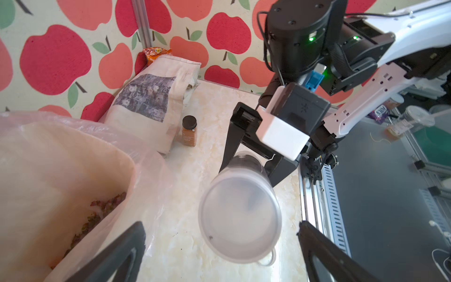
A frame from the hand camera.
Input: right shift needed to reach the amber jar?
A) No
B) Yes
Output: A
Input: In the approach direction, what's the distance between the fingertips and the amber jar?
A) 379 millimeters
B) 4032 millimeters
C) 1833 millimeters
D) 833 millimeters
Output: A
